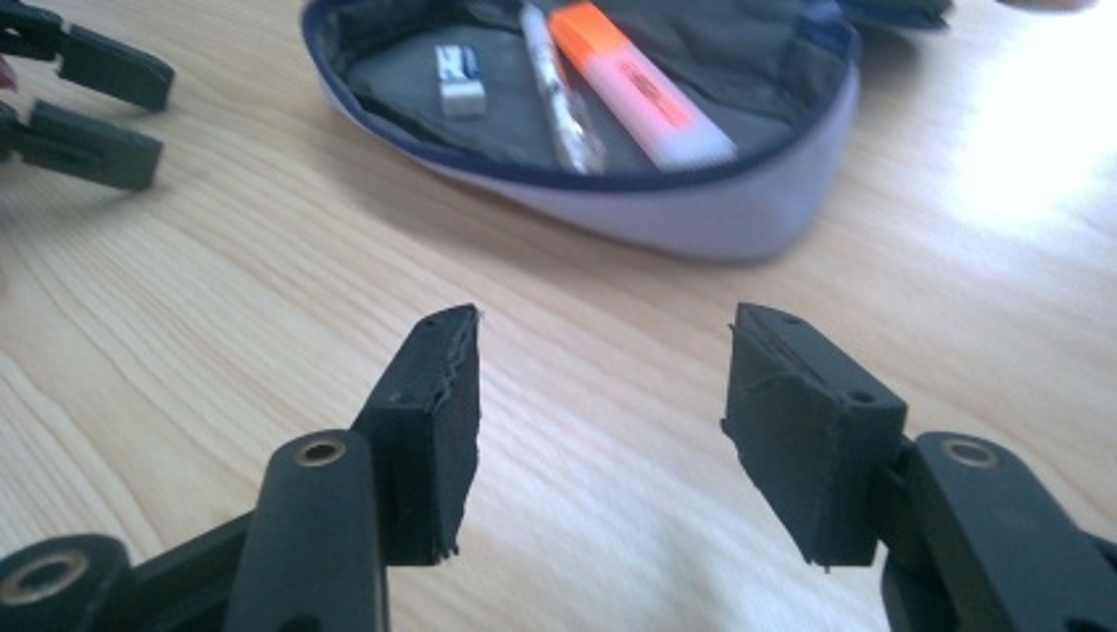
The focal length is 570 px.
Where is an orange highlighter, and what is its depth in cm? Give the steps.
Position in the image: (681, 138)
Edge pixels: (614, 114), (657, 71)
Span in the image = sqrt((657 - 614)^2 + (114 - 71)^2) = 61 px
Physical span ≈ 2.3 cm
Distance from the camera = focal length * physical span / span in the image = 570 * 2.3 / 61 = 21.5 cm
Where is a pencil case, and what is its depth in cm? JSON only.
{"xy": [757, 56], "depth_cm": 23.4}
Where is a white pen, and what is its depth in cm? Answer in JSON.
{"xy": [580, 151], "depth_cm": 19.7}
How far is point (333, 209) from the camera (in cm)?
22.1
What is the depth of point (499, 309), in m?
0.183
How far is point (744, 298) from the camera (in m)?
0.179
